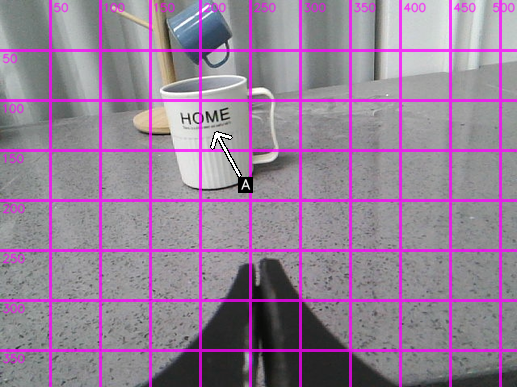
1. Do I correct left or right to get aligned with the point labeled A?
Left
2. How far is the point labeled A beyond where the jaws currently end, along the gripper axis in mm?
251 mm
